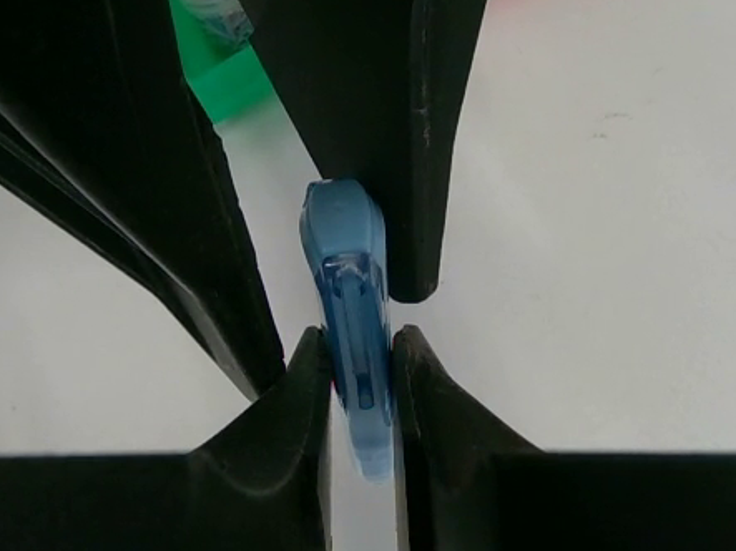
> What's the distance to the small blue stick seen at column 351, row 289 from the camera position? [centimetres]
It's about 10.9 centimetres away.
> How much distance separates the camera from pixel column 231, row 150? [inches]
The camera is 16.4 inches from pixel column 231, row 150.
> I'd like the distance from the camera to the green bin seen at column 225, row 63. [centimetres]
Around 38.3 centimetres.
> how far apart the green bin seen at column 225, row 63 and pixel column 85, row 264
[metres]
Somewhere around 0.153 metres.
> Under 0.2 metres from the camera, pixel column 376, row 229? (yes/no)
Yes.
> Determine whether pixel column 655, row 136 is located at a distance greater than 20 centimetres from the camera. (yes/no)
Yes.
